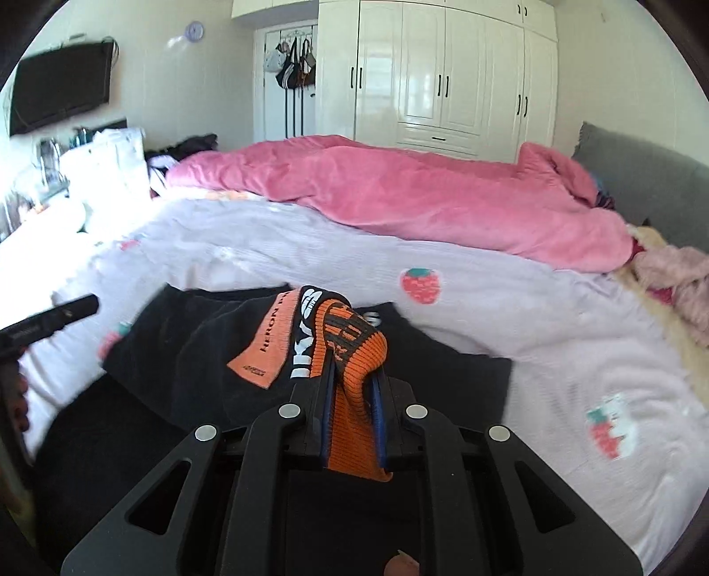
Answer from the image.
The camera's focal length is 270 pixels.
Depth estimate for the surface at (188, 185), please. In m, please.
=> 0.785
How far from the camera would you say the surface at (187, 388) is in m?
=> 0.195
the camera and the surface at (366, 226) less than 1m apart?
=> Yes
What is the depth value of the surface at (228, 449) in m?
=> 0.063
Where along the depth axis is the surface at (404, 499), counting from the camera in m?
=> 0.146
